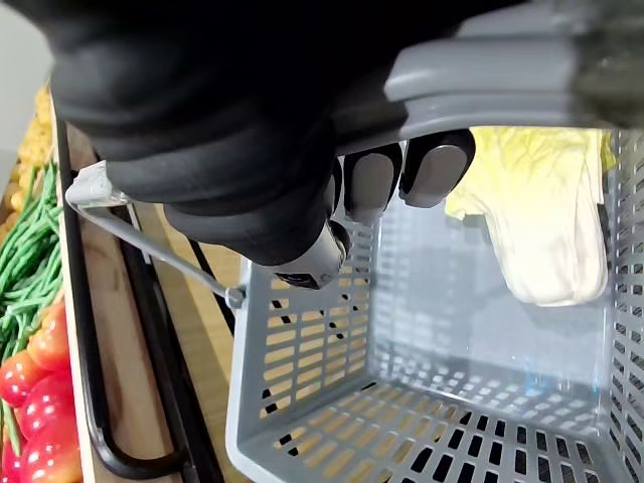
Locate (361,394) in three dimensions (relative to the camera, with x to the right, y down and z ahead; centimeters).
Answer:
(5.0, 14.8, 31.6)

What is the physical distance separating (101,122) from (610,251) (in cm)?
33.2

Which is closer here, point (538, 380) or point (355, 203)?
point (355, 203)

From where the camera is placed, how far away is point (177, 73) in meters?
0.042

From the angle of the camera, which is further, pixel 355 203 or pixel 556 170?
pixel 556 170

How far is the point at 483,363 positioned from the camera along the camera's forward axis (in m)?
0.303

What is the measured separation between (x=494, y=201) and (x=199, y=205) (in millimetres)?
261

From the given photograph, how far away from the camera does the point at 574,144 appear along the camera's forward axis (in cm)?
22.0

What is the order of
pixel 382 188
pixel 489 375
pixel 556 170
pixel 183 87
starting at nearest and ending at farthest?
pixel 183 87
pixel 382 188
pixel 556 170
pixel 489 375

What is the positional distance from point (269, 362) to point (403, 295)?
17.5 centimetres

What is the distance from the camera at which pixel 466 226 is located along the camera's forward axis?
32.0cm

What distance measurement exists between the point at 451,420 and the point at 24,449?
42.1 centimetres

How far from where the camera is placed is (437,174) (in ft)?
0.319

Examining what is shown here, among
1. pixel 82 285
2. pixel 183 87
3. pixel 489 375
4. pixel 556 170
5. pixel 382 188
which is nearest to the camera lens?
pixel 183 87

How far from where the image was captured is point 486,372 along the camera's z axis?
0.980 feet

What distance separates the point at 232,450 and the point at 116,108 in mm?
267

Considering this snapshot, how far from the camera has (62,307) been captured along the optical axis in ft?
1.304

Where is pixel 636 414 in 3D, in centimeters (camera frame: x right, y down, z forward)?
(21.7, 10.9, 19.7)

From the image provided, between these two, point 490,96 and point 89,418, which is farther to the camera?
point 89,418

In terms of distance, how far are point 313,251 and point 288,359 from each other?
221 millimetres

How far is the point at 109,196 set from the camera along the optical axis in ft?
0.328

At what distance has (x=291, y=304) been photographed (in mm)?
279

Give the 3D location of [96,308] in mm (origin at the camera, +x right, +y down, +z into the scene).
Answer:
(-274, 71, 386)
